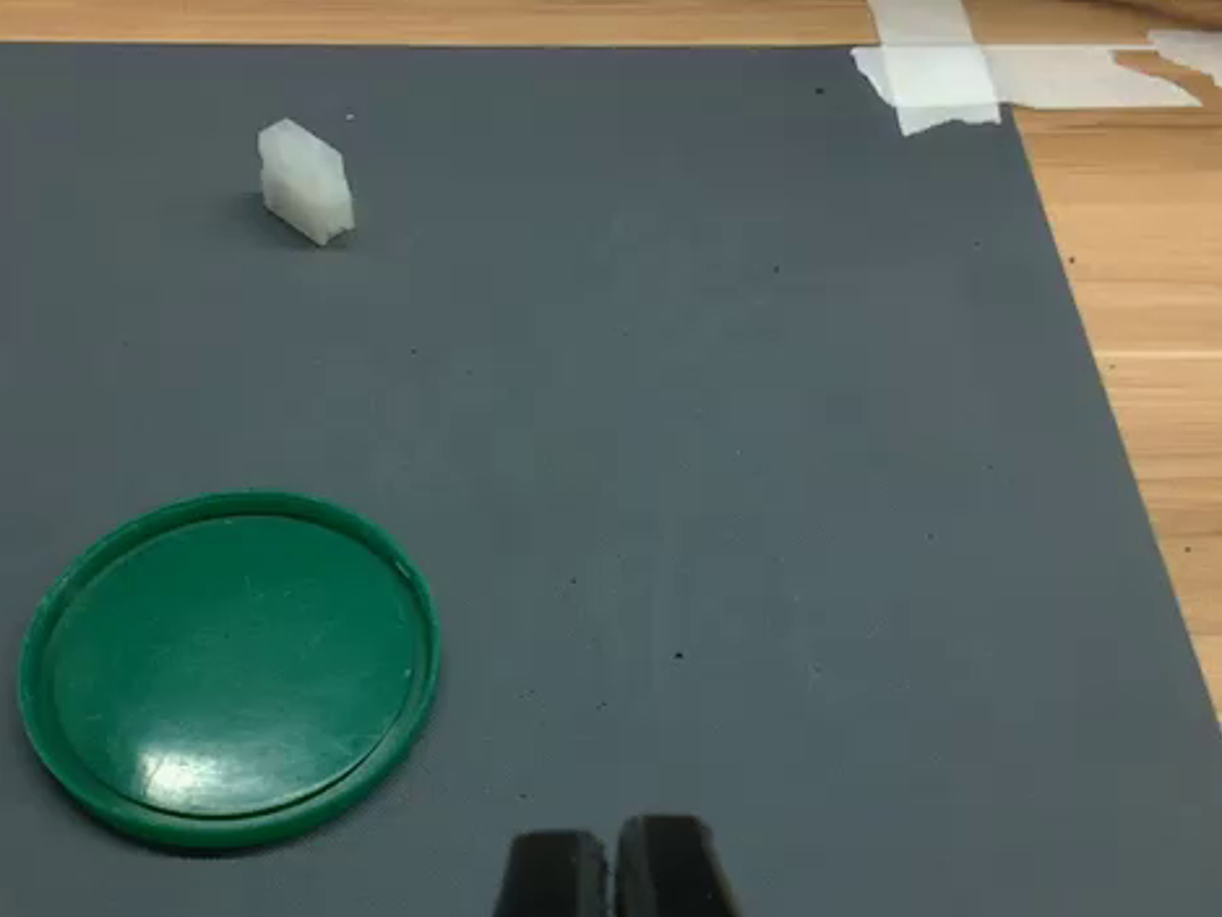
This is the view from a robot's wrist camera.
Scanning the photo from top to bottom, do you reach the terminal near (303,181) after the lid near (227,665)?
no
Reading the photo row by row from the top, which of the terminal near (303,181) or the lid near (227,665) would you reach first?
the terminal
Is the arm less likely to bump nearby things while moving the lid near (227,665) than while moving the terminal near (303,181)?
no
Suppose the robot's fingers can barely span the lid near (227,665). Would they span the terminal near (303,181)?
yes
